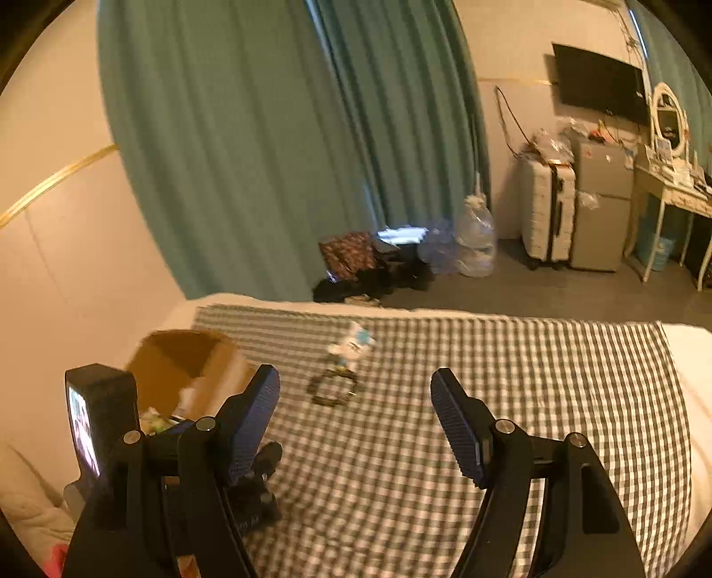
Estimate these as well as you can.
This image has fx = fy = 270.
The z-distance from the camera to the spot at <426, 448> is 313 mm.
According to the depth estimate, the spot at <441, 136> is 1556 mm from the camera.
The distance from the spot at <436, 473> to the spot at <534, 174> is 1438 mm.
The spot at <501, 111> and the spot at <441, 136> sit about 467 mm from each other.
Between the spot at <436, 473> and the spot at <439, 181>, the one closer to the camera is the spot at <436, 473>.
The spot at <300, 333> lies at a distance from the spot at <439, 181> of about 1674 mm.
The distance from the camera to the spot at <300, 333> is 546 mm.
